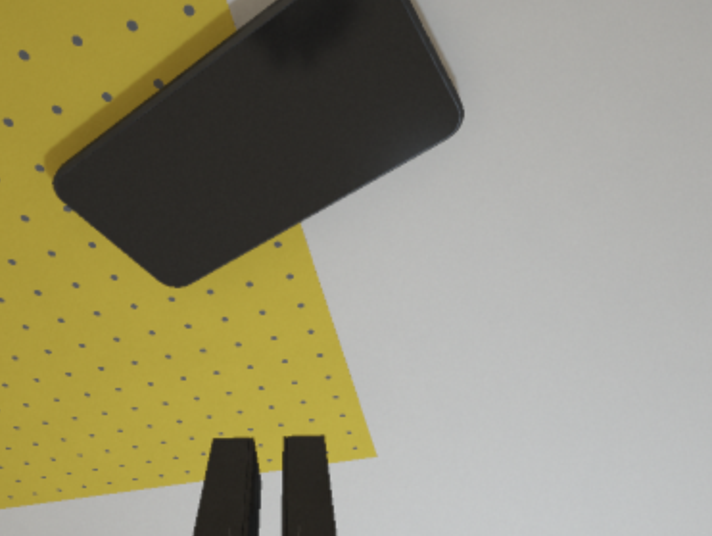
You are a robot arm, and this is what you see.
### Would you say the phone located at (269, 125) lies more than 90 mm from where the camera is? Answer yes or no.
Yes

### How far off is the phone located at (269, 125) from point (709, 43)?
148 mm

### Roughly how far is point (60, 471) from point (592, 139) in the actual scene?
364 mm

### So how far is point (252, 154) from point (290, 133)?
16 mm

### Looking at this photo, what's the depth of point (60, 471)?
353 mm

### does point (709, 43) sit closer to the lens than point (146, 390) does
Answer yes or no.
Yes

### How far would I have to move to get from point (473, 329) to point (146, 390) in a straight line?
180 mm

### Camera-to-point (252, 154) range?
201 mm

